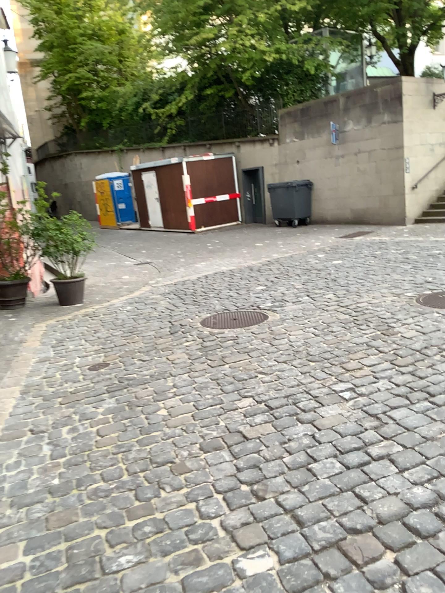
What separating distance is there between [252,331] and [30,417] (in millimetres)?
2151

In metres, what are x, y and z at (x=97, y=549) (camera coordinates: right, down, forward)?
(-0.52, 1.04, 2.02)

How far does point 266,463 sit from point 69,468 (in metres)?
1.05

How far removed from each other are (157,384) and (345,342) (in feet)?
5.20

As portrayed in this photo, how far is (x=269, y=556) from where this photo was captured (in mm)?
1889

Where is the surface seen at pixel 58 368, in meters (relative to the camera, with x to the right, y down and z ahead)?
(-1.41, 0.63, 4.19)

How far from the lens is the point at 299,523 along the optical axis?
6.70 feet

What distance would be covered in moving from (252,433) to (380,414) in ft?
2.45

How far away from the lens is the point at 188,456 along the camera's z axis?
263 centimetres

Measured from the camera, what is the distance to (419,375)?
3305 millimetres

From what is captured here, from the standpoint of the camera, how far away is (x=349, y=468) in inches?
93.5

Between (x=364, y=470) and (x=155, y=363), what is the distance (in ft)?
7.02

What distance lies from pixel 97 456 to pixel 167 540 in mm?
824

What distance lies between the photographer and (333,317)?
480 centimetres

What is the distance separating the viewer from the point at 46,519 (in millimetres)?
2236

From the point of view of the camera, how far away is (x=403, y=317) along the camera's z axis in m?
4.55

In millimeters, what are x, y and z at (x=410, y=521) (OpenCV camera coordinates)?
(754, 914, 1985)

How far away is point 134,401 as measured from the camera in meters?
3.38
